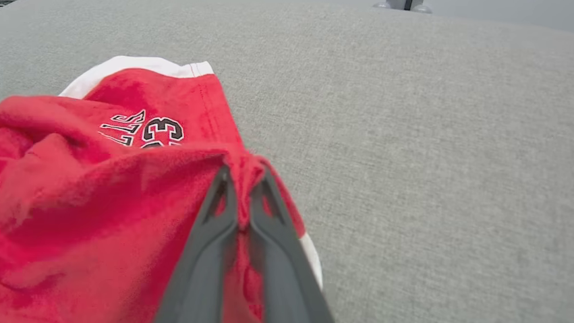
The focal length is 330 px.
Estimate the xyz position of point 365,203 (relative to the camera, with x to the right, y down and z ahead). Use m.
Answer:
(0.042, 0.023, 0.188)

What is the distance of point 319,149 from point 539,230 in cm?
12.0

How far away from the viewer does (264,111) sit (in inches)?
9.42

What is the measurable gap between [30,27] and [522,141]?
1.737 ft

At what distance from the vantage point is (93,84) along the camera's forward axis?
232 mm

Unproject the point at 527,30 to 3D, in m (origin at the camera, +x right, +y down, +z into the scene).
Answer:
(0.224, -0.123, 0.326)

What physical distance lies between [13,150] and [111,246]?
11.1cm

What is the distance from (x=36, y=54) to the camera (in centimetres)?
32.3

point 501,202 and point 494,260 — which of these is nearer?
point 494,260

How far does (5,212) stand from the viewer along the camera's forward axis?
0.143 metres

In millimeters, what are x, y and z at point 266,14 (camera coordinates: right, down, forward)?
(-24, -164, 359)

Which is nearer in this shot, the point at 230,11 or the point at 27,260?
the point at 27,260

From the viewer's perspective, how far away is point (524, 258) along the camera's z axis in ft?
0.553

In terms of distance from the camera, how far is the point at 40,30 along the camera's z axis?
0.366 meters

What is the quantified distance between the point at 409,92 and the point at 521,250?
126 mm

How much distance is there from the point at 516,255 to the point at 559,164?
0.074m

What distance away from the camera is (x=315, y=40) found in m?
0.307

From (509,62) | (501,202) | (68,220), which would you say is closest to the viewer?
(68,220)

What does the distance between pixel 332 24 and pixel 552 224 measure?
24.7cm

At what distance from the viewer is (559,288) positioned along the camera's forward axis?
0.160 meters

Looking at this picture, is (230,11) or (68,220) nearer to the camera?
(68,220)

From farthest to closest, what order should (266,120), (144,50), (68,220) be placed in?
(144,50)
(266,120)
(68,220)

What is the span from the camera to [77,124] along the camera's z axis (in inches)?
7.26
